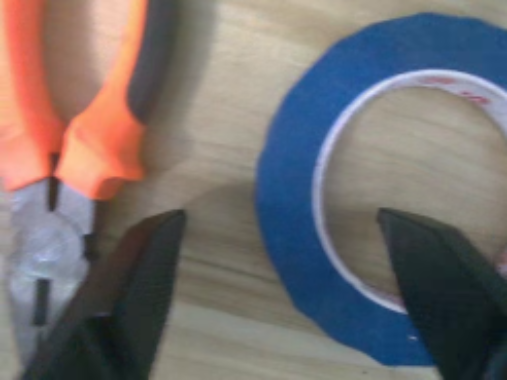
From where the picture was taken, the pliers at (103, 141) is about 84 millimetres away.
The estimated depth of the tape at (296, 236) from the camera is 100 millimetres.
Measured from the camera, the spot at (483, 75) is 96 millimetres away.
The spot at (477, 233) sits 115 millimetres from the camera.
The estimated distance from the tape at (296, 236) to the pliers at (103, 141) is 64 millimetres.
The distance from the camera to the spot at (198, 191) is 105 millimetres.
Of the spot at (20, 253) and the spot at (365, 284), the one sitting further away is the spot at (365, 284).
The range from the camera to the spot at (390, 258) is 92 millimetres.
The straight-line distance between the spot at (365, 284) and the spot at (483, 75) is 78 millimetres.
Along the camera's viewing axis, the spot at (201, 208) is 106 millimetres out.
